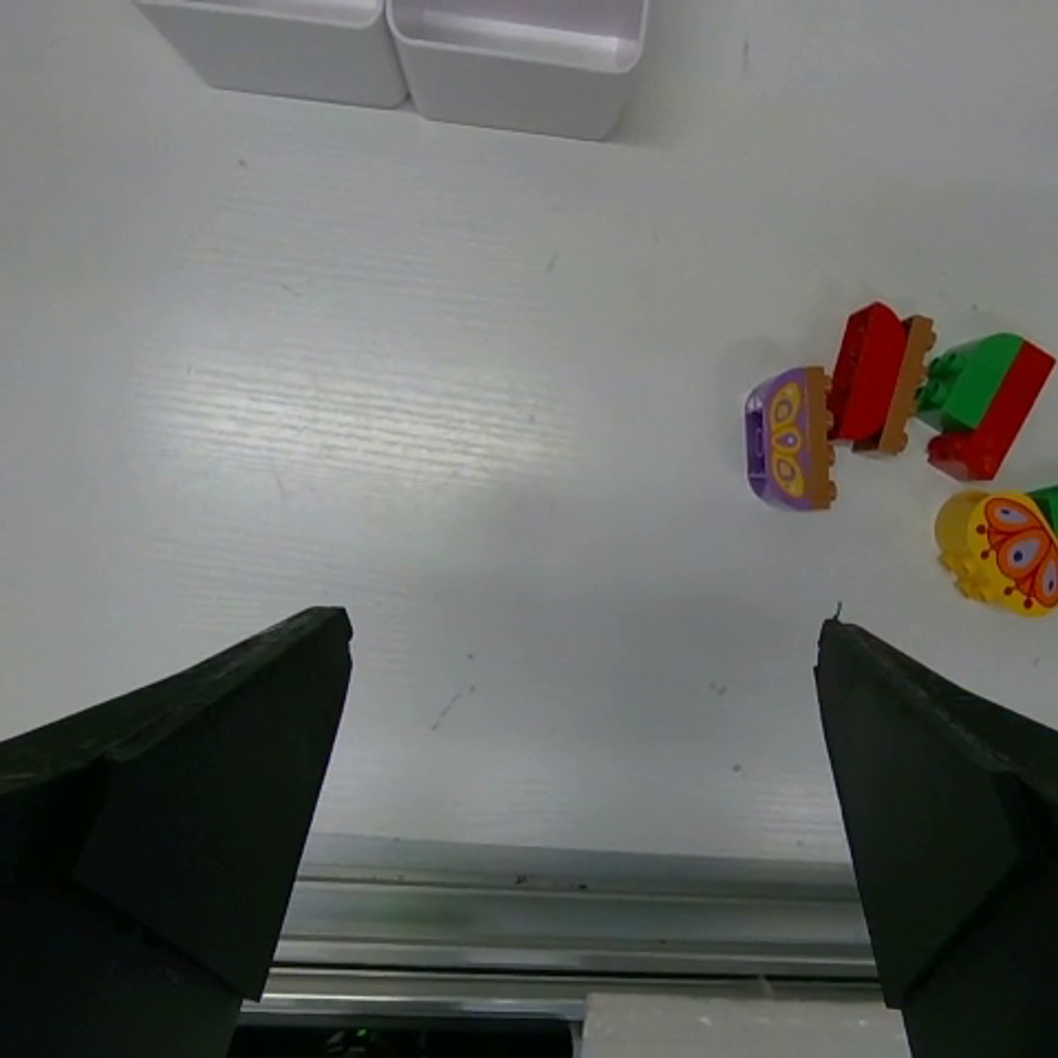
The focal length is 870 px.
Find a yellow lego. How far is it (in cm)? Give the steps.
Pixel: (1001, 552)
Opposite edges: (1002, 494), (1002, 605)
Size in the image = 605 - 494 = 111 px
Physical size ≈ 5.1 cm
Distance from the camera = focal length × physical size / size in the image = 870 × 5.1 / 111 = 40.0 cm
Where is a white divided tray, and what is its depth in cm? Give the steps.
Pixel: (547, 67)
Opposite edges: (404, 69), (635, 69)
Size in the image = 635 - 404 = 231 px
Physical size ≈ 9.1 cm
Distance from the camera = focal length × physical size / size in the image = 870 × 9.1 / 231 = 34.3 cm
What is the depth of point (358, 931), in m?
0.410
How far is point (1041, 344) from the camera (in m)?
0.426
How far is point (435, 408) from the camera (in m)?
0.393
